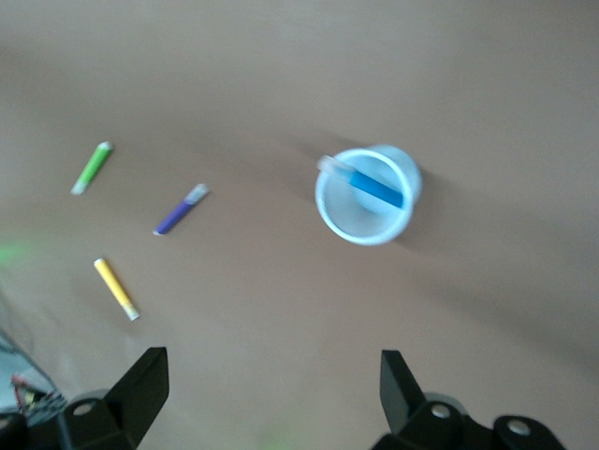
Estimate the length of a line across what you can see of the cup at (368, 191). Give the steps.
True size ≈ 9.2 cm
Edge pixels: (368, 148), (368, 245)
Apparent size = 245 - 148 = 97 px
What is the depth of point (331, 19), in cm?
39.2
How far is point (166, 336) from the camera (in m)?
0.667
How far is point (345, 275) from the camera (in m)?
0.475
